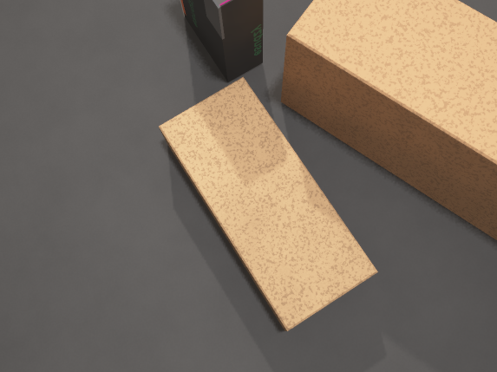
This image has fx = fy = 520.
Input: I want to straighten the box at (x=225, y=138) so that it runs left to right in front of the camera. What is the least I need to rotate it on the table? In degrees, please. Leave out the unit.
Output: 58
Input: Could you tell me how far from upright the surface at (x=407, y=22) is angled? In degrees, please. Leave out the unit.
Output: 90
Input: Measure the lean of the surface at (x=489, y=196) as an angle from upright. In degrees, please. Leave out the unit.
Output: 0
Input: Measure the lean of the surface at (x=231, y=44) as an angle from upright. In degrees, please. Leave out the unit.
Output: 0
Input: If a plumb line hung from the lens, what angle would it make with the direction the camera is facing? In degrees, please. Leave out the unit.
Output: 15
